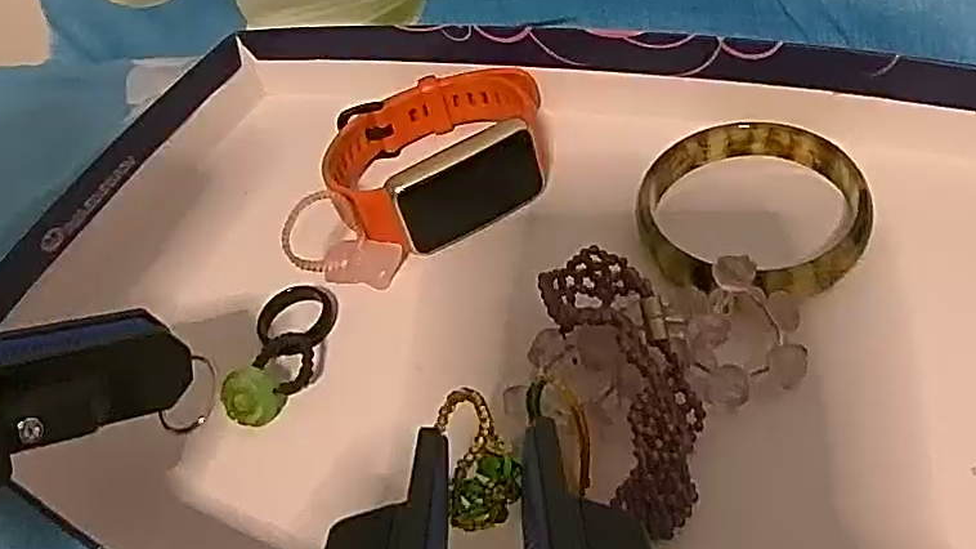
Q: For the part of the tray seen at (957, 483) to be kept by the crop, which half of the frame should be trimmed off, right or left?
A. right
B. left
A: B. left
Q: Sweeping your eyes across from the right edge, would the tray seen at (957, 483) be seen after or before the midpoint?
A. before
B. after
A: A. before
